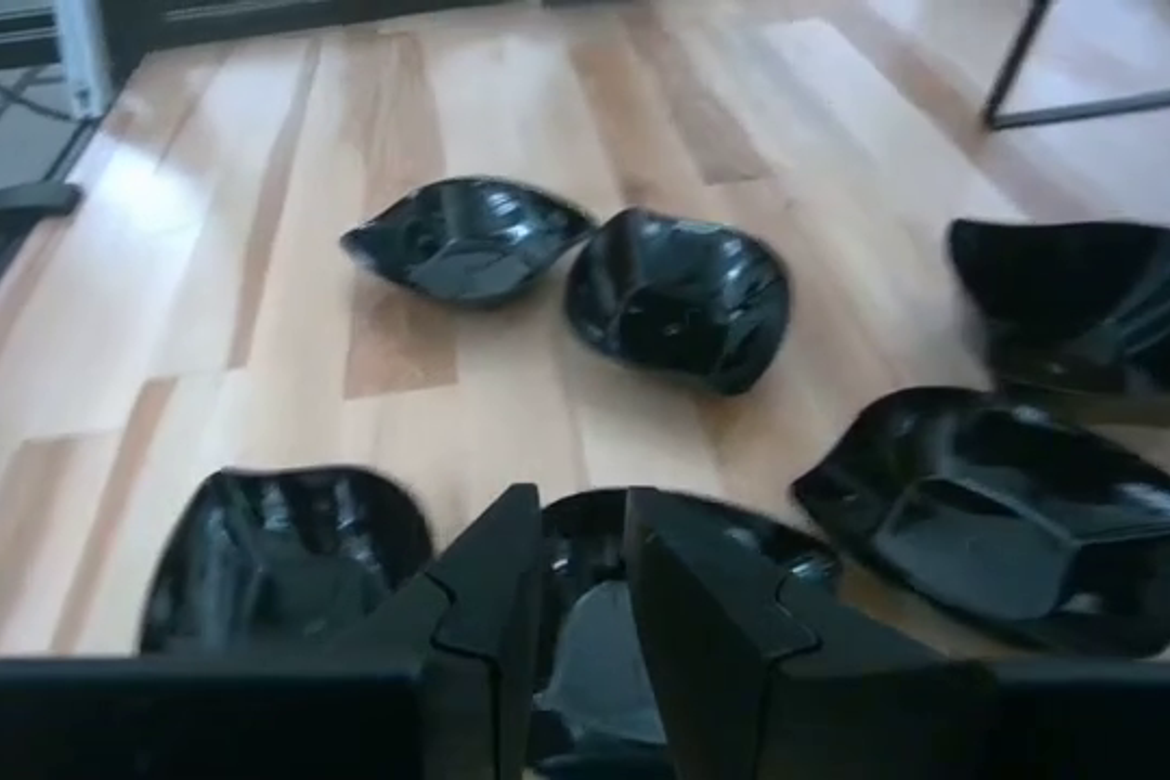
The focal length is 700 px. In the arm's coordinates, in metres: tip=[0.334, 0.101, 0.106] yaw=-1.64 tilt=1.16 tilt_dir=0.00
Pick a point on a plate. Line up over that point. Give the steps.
Plate: pixel (599, 655)
Spot straight below the gripper: (621, 730)
Error right in the image ≈ -0.004 m
Error up in the image ≈ 0.020 m
Image right, in the arm's axes = (cos(yaw), sin(yaw)) = (cos(-1.64), sin(-1.64)) = (-0.069, -0.998)
Image up, in the arm's axes = (-sin(yaw), cos(yaw)) = (0.998, -0.069)
Move = error right × image right + error up × image up = -0.004 × (-0.069, -0.998) + 0.020 × (0.998, -0.069) = (0.020, 0.003) m
New position = tip + move = (0.334, 0.101) + (0.020, 0.003) = (0.354, 0.104) m
Distance to move = √(0.020² + 0.003²) = 0.02022 m
Lined up before moving (within 0.02 m)? 0.02022 ≥ 0.02, so no
